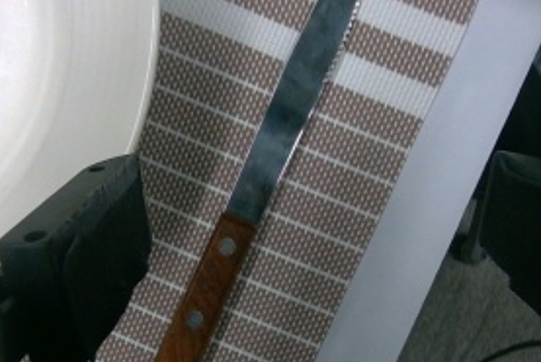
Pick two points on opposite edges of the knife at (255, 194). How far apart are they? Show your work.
Real span ≈ 1.3 cm
Endpoints: (235, 186), (267, 200)
Span in the image = √((267 − 235)² + (200 − 186)²) = 35 px
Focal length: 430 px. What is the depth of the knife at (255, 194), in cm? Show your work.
Distance = focal length × real span / span in the image = 430 × 1.3 / 35 = 16.0 cm
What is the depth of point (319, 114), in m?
0.152
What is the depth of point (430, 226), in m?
0.154
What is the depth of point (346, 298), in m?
0.156
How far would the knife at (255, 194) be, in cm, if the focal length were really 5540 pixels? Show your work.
Distance = focal length × real span / span in the image = 5540 × 1.3 / 35 = 205.8 cm
